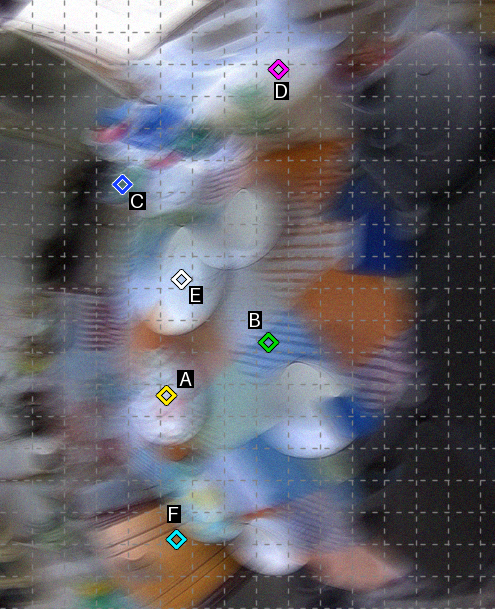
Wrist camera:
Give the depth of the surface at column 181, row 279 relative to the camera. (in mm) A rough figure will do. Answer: approx. 525 millimeters
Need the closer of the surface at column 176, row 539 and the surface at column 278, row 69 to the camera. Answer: the surface at column 278, row 69
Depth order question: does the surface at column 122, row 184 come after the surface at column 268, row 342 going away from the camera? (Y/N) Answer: Y
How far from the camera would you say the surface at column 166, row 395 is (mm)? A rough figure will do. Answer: approx. 544 millimeters
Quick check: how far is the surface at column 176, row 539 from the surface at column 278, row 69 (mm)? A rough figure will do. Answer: approx. 1009 millimeters
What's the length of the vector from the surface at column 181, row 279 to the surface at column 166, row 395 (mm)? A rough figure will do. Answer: approx. 240 millimeters
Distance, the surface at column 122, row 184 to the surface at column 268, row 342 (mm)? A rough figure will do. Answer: approx. 478 millimeters
